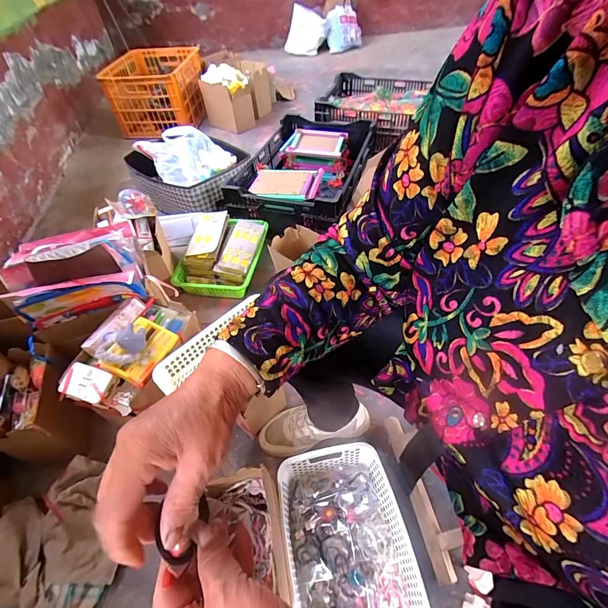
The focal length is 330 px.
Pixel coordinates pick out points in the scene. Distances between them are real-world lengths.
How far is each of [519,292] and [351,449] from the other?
532mm

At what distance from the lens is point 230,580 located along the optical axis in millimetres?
202

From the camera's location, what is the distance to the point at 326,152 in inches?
54.61

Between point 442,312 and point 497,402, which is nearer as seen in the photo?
point 497,402

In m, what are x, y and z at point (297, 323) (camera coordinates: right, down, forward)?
(-0.006, 0.018, 0.299)

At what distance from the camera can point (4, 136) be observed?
136.1cm

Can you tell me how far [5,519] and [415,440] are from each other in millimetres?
771

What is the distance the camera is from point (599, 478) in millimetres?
172

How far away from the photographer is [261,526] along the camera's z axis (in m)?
0.575

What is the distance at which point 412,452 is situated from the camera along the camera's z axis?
34.7 centimetres

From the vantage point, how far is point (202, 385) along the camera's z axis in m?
0.246

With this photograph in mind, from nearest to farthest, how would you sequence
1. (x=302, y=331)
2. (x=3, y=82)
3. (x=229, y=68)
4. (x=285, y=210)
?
(x=302, y=331) → (x=285, y=210) → (x=3, y=82) → (x=229, y=68)

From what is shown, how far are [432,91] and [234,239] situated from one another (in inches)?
34.58

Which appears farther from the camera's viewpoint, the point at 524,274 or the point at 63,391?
the point at 63,391

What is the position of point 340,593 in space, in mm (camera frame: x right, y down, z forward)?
(58, 470, 539)

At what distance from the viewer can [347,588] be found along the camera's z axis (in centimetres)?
54.3

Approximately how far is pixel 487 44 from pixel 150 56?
2660 mm

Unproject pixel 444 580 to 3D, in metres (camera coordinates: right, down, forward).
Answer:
(0.241, 0.475, 0.572)

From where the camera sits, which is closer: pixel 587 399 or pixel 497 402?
pixel 587 399

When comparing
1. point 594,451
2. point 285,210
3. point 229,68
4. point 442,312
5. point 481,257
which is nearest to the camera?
point 594,451

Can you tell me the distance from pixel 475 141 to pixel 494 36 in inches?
1.89

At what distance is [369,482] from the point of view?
640 mm

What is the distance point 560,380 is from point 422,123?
18.2 centimetres
